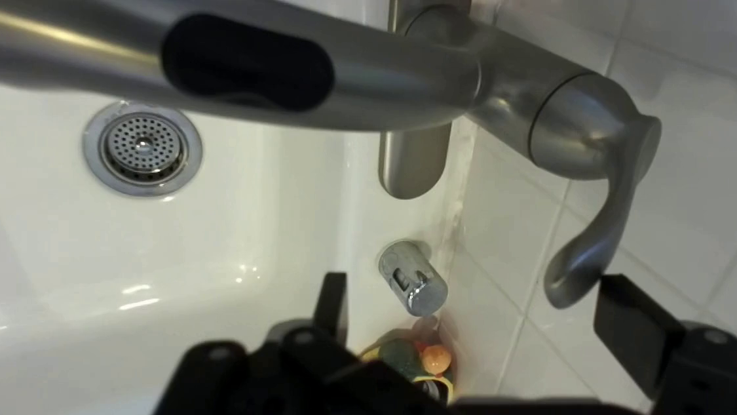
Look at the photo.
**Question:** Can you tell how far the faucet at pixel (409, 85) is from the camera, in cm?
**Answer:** 15.3 cm.

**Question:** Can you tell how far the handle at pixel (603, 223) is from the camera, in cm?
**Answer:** 17.2 cm.

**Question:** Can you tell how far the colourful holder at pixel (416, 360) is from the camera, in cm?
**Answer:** 50.6 cm.

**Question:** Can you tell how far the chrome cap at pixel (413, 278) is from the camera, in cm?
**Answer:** 42.7 cm.

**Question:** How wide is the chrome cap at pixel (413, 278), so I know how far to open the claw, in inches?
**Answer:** 1.7 in.

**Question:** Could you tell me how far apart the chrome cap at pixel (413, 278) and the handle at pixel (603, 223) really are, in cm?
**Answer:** 26.4 cm.

